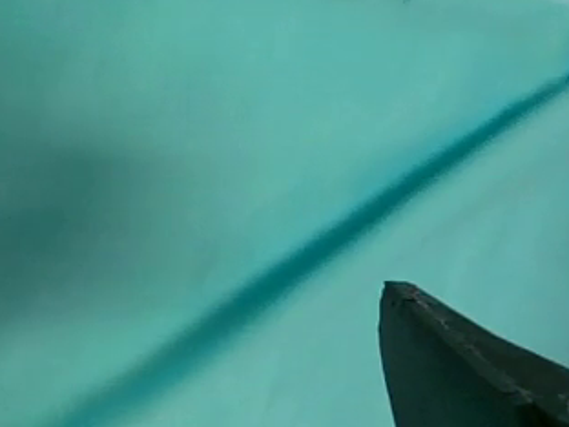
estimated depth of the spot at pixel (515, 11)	292 mm.
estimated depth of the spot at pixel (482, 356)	103 mm.
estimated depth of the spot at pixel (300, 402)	330 mm.
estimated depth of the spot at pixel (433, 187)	313 mm.
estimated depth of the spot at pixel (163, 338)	277 mm.
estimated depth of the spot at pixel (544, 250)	369 mm.
